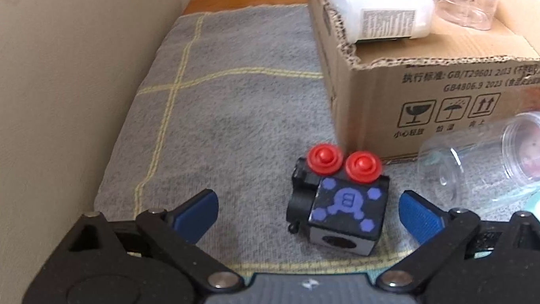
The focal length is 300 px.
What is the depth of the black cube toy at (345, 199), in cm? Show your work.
Real span ≈ 4.6 cm
Endpoints: (293, 188), (385, 208)
Span in the image = √((385 - 293)² + (208 - 188)²) = 94 px
Depth = focal length × real span / span in the image = 300 × 4.6 / 94 = 14.7 cm
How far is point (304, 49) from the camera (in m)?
0.27
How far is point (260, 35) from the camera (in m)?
0.28
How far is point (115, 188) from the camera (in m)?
0.17
